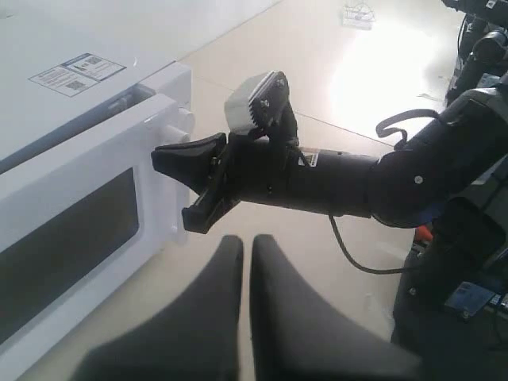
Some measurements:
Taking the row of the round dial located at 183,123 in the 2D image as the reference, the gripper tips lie below it.
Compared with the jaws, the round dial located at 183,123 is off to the left.
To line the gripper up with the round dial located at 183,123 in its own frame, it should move 9.2 cm left and 4.7 cm down.
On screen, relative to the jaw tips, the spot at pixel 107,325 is lower.
